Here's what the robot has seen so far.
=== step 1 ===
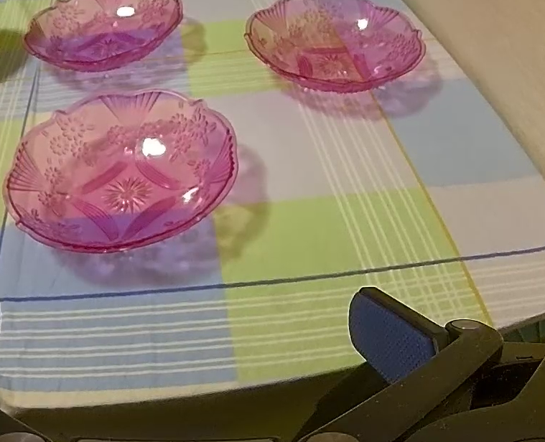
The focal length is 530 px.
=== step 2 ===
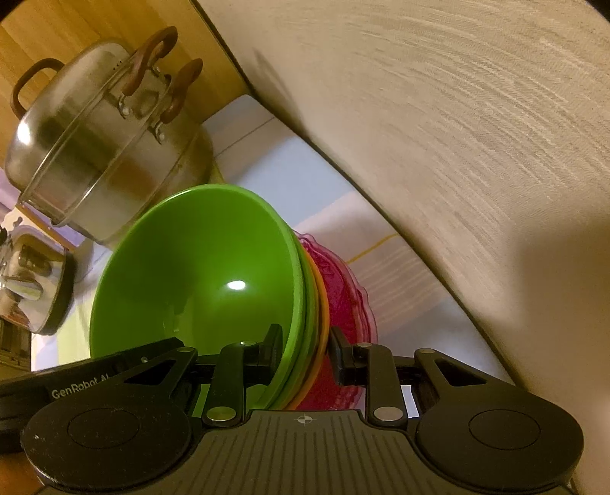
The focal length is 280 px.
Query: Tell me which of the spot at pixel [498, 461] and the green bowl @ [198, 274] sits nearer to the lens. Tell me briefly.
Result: The spot at pixel [498, 461] is closer to the camera.
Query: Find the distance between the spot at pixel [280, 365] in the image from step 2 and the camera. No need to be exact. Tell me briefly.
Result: I'd say 10 cm.
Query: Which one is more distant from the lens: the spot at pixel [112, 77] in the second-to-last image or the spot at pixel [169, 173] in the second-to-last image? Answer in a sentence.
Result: The more distant is the spot at pixel [112, 77] in the second-to-last image.
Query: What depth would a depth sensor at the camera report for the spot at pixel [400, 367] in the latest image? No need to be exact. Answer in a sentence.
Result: The camera is 9 cm from the spot at pixel [400, 367] in the latest image.
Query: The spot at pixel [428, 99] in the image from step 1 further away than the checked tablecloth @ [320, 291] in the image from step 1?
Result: Yes.
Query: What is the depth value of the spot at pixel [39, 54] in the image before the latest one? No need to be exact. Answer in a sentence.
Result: The camera is 51 cm from the spot at pixel [39, 54] in the image before the latest one.
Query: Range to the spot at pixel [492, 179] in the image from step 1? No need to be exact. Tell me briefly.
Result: That's 45 cm.
